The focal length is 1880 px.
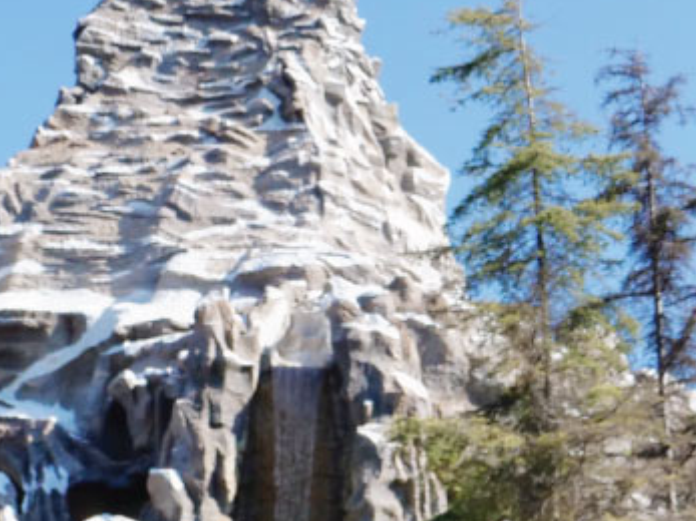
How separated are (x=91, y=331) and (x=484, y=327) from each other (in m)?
25.5

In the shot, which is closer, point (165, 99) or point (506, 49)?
point (506, 49)

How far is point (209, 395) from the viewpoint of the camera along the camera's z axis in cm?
4495

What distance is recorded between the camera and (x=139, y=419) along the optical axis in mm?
46168

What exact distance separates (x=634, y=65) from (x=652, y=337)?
163 inches

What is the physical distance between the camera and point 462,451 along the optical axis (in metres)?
24.1

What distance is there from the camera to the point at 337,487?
44680mm

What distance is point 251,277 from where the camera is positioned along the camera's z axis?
4975cm

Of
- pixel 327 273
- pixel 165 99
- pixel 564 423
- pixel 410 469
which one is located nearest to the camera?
pixel 564 423

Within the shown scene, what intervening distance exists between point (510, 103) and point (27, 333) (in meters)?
25.6

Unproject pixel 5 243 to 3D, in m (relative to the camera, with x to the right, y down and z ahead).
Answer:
(-9.68, -0.48, 52.91)

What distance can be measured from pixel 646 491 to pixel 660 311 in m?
2.90

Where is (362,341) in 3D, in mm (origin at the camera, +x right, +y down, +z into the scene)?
(326, 1907, 44364)

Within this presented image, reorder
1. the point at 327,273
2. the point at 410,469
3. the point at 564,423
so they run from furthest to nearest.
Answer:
the point at 327,273 → the point at 410,469 → the point at 564,423

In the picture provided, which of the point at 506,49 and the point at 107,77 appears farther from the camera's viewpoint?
the point at 107,77

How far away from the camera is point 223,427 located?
147 feet

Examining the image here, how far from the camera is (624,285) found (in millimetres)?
26091

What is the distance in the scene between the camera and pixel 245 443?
1776 inches

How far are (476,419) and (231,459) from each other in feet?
68.4

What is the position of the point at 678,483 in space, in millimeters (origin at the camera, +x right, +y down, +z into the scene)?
(4126, 2788, 23647)

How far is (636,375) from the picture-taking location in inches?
995

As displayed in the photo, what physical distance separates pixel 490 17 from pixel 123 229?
1095 inches

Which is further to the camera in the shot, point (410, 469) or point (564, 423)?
point (410, 469)
